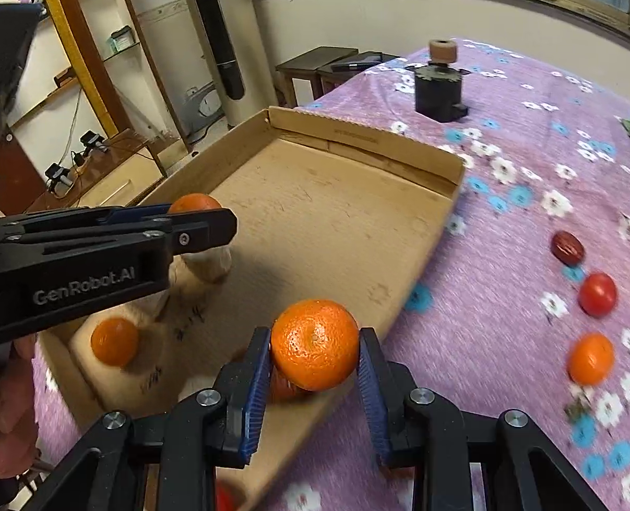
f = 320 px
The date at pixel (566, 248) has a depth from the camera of 0.181 m.
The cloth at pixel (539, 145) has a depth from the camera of 0.276 m.
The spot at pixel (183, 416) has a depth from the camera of 0.066 m.
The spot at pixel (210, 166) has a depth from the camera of 0.275 m.
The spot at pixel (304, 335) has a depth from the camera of 0.104 m.
